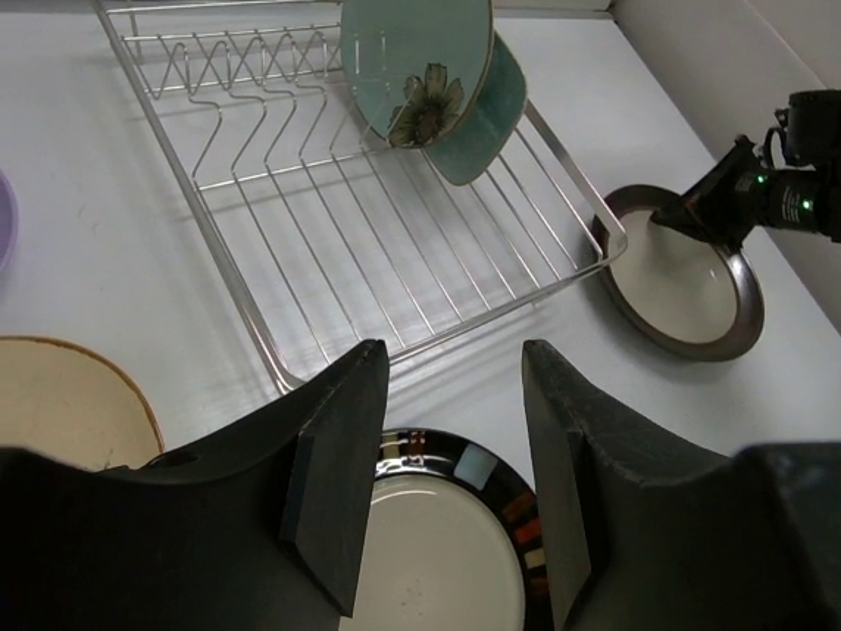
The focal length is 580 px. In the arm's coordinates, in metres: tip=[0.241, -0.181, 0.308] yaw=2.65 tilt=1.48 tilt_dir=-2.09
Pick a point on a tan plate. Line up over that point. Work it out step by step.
Tan plate: at (74, 409)
Where the gripper would land: (302, 542)
Offset right in the picture ≈ -0.154 m
Offset up in the picture ≈ 0.066 m
Picture right, in the arm's axes = (cos(yaw), sin(yaw)) = (cos(2.65), sin(2.65)) = (-0.882, 0.472)
Picture up, in the arm's axes = (-sin(yaw), cos(yaw)) = (-0.472, -0.882)
Move = offset right × picture right + offset up × picture up = -0.154 × (-0.882, 0.472) + 0.066 × (-0.472, -0.882) = (0.105, -0.131) m
Target = tip + move = (0.241, -0.181) + (0.105, -0.131) = (0.346, -0.312) m
Length of the move = √(0.105² + (-0.131)²) = 0.168 m
Lined up already (within 0.02 m)? 0.168 ≥ 0.02, so no
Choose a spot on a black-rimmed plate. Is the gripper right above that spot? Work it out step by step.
Black-rimmed plate: at (452, 553)
Where the gripper would land: (302, 542)
Offset right in the picture ≈ 0.103 m
Offset up in the picture ≈ -0.002 m
Picture right, in the arm's axes = (cos(yaw), sin(yaw)) = (cos(2.65), sin(2.65)) = (-0.882, 0.472)
Picture up, in the arm's axes = (-sin(yaw), cos(yaw)) = (-0.472, -0.882)
Move = offset right × picture right + offset up × picture up = 0.103 × (-0.882, 0.472) + (-0.002) × (-0.472, -0.882) = (-0.090, 0.050) m
Target = tip + move = (0.241, -0.181) + (-0.090, 0.050) = (0.151, -0.131) m
Length of the move = √((-0.090)² + 0.050²) = 0.103 m
Lined up (within 0.02 m)? 0.103 ≥ 0.02, so no
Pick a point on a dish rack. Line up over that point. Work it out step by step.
Dish rack: at (341, 241)
Where the gripper would land: (302, 542)
Offset right in the picture ≈ -0.007 m, ignoring height (the point only appears right of the landing spot because of the viewpoint)
Offset up in the picture ≈ 0.244 m
Picture right, in the arm's axes = (cos(yaw), sin(yaw)) = (cos(2.65), sin(2.65)) = (-0.882, 0.472)
Picture up, in the arm's axes = (-sin(yaw), cos(yaw)) = (-0.472, -0.882)
Move = offset right × picture right + offset up × picture up = -0.007 × (-0.882, 0.472) + 0.244 × (-0.472, -0.882) = (-0.109, -0.219) m
Target = tip + move = (0.241, -0.181) + (-0.109, -0.219) = (0.132, -0.400) m
Length of the move = √((-0.109)² + (-0.219)²) = 0.245 m
Lined up already (within 0.02 m)? 0.245 ≥ 0.02, so no
